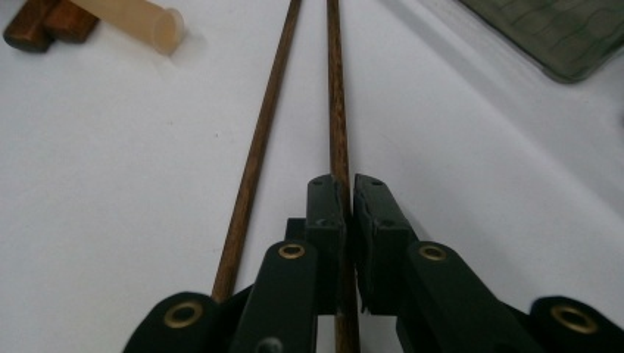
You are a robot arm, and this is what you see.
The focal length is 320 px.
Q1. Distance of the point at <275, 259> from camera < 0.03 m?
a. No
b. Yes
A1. a

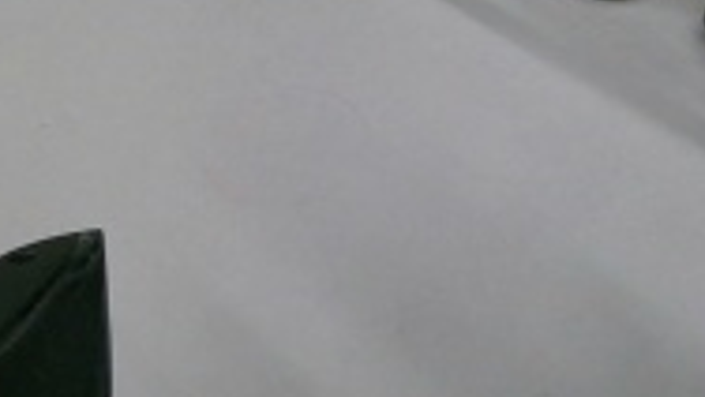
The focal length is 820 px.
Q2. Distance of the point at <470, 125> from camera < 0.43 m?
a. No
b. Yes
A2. b

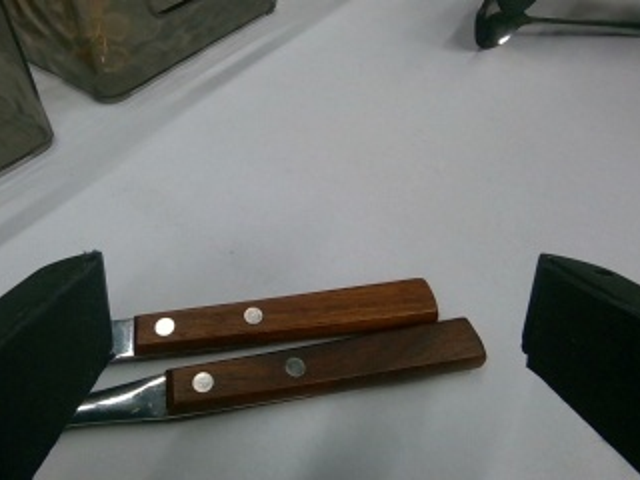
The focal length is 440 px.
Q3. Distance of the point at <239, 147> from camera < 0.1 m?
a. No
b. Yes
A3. a

